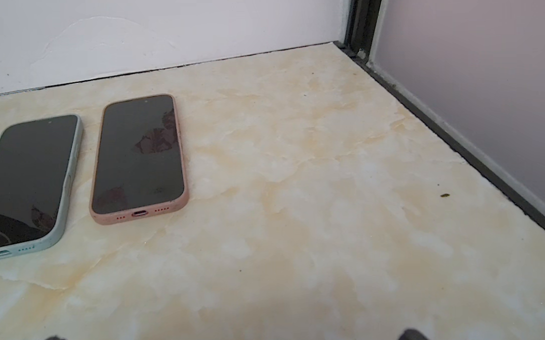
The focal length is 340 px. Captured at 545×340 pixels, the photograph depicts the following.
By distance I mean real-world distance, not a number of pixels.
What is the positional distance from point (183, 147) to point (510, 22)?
0.302 metres

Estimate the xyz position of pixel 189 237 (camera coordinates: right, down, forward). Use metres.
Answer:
(-0.059, 0.044, 0.232)

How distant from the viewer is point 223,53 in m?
0.463

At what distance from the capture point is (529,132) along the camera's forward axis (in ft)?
1.033

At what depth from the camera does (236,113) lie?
1.122ft

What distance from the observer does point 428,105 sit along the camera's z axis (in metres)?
0.413

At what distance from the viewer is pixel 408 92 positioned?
0.439 meters

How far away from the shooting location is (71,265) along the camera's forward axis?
210 millimetres

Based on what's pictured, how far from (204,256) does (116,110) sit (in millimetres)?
185

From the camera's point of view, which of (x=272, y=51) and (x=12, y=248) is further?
(x=272, y=51)

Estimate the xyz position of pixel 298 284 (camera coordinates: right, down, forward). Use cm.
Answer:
(1.4, 6.5, 21.2)

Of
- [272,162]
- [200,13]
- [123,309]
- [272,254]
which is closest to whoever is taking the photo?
[123,309]

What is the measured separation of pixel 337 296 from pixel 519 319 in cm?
9.6

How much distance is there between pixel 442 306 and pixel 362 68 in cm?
27.9

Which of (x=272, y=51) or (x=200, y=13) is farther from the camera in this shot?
(x=272, y=51)

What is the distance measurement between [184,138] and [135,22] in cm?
20.0

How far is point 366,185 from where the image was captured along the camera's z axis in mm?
275

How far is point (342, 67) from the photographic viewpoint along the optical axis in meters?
0.415

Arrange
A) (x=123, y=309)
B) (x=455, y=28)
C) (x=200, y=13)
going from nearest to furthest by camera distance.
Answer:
1. (x=123, y=309)
2. (x=455, y=28)
3. (x=200, y=13)

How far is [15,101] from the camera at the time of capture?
0.347 metres

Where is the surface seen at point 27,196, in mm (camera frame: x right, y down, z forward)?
(-189, 19, 238)

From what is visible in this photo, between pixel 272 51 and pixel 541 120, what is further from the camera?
pixel 272 51
